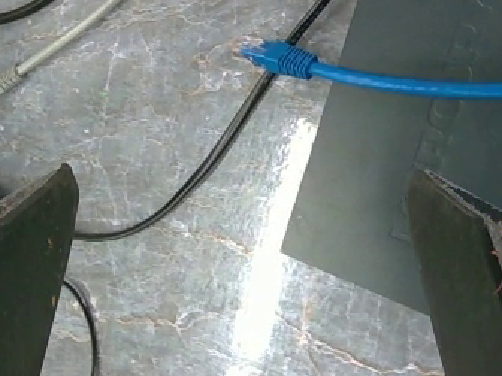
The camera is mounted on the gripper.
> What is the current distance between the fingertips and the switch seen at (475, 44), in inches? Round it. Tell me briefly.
Around 5 inches to the switch seen at (475, 44).
